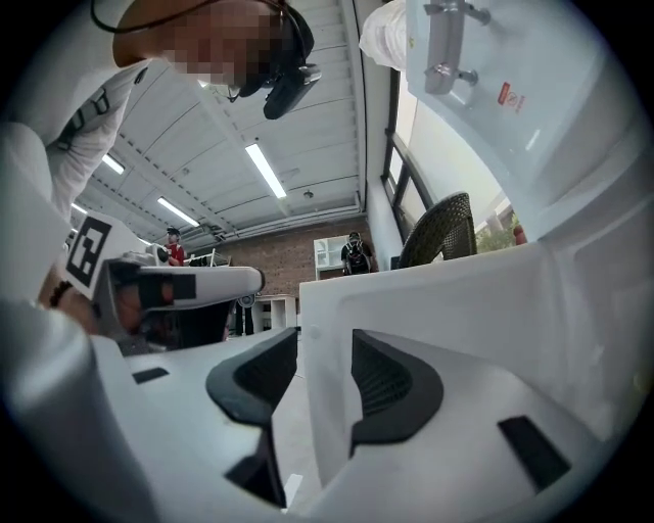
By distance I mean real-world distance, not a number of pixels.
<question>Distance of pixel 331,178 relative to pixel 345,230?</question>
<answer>1.22 m.</answer>
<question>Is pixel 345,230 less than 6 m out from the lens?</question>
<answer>Yes.</answer>
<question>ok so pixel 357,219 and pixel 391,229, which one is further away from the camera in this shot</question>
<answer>Pixel 357,219.</answer>
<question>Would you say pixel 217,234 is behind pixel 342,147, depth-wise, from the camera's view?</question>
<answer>Yes.</answer>
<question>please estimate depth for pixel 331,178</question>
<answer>2.90 m.</answer>
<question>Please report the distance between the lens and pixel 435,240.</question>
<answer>0.32 m.</answer>
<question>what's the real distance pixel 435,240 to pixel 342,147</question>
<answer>2.66 m.</answer>
